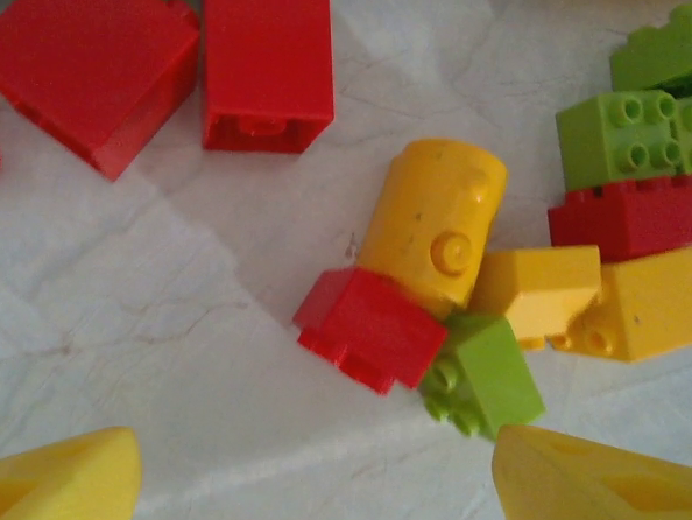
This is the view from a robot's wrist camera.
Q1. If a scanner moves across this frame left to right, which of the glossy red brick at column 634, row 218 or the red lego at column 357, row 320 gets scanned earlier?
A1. the red lego

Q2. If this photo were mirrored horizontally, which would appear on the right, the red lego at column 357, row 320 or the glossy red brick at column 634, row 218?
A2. the red lego

